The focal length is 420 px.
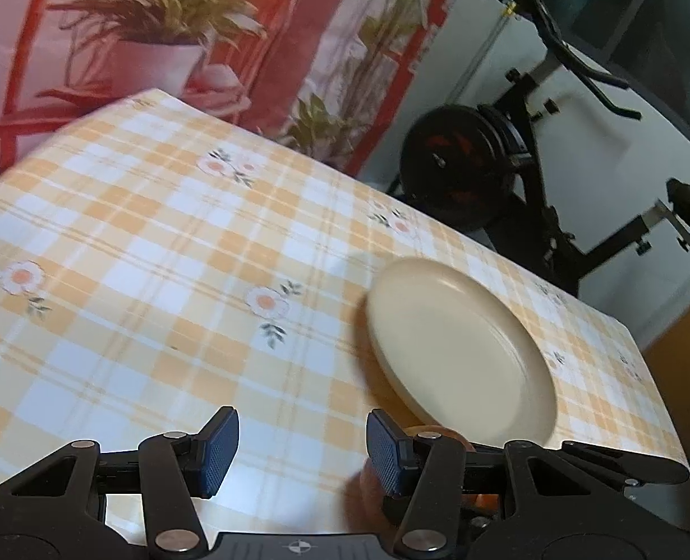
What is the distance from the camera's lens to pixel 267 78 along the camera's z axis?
67.1 cm

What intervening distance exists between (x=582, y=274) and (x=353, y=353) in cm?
115.8

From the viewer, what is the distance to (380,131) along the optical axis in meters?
1.079

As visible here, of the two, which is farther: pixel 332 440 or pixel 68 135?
pixel 68 135

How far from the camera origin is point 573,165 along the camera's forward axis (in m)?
1.374

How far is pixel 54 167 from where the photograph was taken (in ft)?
0.939

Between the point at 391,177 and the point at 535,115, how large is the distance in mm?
689

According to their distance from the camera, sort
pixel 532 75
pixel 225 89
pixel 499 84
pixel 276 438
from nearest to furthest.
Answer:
pixel 276 438, pixel 225 89, pixel 532 75, pixel 499 84

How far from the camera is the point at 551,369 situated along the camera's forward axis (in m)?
0.411

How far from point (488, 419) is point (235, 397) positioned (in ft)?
0.640

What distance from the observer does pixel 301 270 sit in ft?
1.089

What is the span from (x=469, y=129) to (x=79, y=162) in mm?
1312

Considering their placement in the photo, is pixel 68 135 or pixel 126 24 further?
pixel 126 24

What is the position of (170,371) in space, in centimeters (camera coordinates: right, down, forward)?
(-9.6, 5.0, 21.4)

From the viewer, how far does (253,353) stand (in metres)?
0.251

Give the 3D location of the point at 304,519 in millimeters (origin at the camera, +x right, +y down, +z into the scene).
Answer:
(-18, 121, 188)

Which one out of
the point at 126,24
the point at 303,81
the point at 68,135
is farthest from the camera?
the point at 303,81

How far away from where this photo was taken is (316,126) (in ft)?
2.849

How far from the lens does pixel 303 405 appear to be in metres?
0.241

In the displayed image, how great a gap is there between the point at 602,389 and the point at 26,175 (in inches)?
25.49

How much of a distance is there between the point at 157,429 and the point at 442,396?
200 mm

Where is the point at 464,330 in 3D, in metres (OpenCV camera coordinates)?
(0.107, 0.044, 0.365)

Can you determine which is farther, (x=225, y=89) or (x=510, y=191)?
(x=510, y=191)
